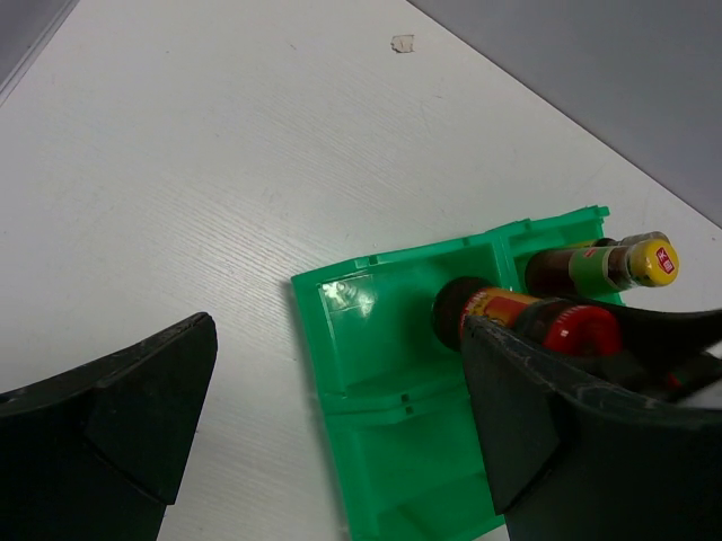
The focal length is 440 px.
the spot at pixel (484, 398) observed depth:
12.3 cm.
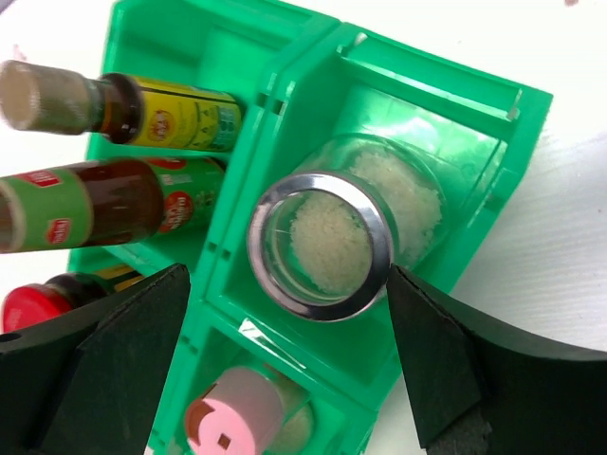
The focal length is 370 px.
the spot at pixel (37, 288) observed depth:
20.0 cm.
